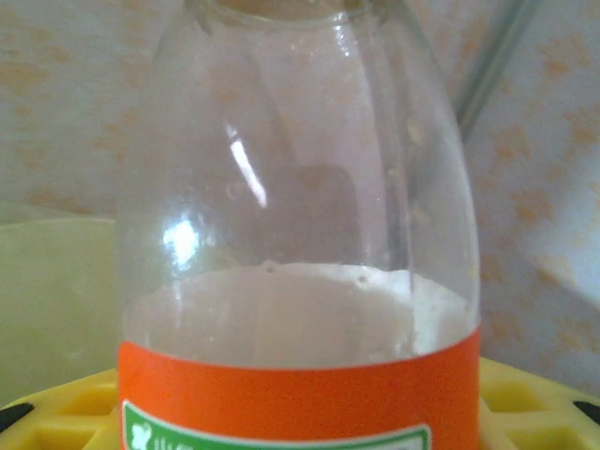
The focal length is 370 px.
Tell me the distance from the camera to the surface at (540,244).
0.523 m or so.
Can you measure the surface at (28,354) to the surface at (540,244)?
Best guess: 0.605 m.
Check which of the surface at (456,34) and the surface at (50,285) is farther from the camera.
The surface at (456,34) is more distant.
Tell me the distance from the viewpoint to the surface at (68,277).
I'd say 0.258 m.
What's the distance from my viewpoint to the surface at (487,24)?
Roughly 0.475 m from the viewpoint.
